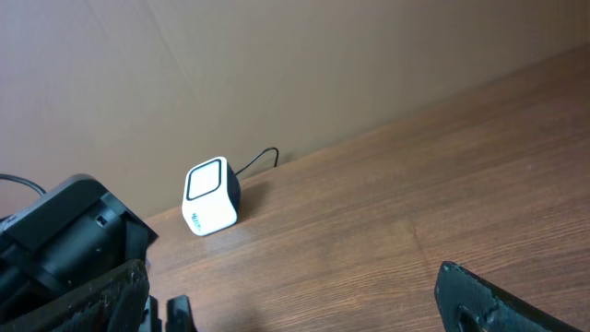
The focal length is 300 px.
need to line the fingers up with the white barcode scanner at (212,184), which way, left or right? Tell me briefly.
Left.
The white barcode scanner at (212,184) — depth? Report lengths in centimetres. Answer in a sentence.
It's about 52.2 cm away.
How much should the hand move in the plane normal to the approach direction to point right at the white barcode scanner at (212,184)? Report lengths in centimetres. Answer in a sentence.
Shift 14.2 cm left and 17.7 cm down.
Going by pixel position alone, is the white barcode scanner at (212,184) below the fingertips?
No.
